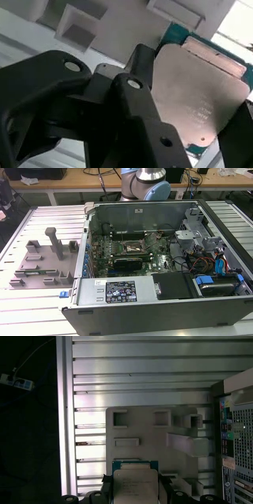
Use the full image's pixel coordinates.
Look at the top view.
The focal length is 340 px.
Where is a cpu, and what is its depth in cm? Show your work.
Position in the image: (198, 102)
Endpoints: (154, 60), (230, 118)
Size in the image = sqrt((230 - 154)^2 + (118 - 60)^2) = 96 px
Real size: about 4.3 cm
Depth = focal length * real size / size in the image = 340 * 4.3 / 96 = 15.2 cm
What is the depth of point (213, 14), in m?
0.344
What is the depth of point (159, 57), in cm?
13.7
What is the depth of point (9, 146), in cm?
6.9
